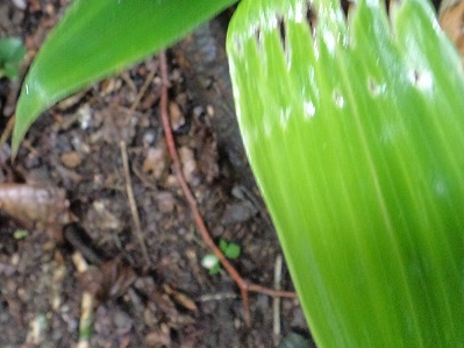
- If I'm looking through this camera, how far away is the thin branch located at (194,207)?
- about 0.408m
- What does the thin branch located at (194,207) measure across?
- about 0.003m
